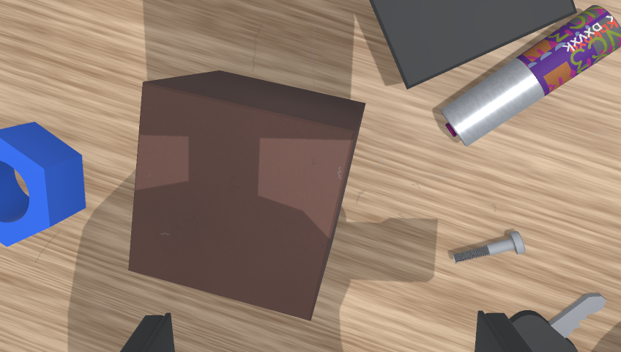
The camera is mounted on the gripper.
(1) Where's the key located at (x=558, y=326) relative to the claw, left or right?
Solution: From what I can see, right.
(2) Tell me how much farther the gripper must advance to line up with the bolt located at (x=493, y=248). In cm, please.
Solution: Around 5.7 centimeters forward.
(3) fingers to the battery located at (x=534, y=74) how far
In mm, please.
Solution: The gap is 93 millimeters.
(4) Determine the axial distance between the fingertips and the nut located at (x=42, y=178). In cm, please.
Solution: The nut located at (x=42, y=178) is 6.4 centimeters ahead.
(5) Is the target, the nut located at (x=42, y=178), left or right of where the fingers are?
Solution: Left, judging by the image.
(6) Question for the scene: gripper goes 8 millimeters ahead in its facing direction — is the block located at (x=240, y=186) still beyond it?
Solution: yes
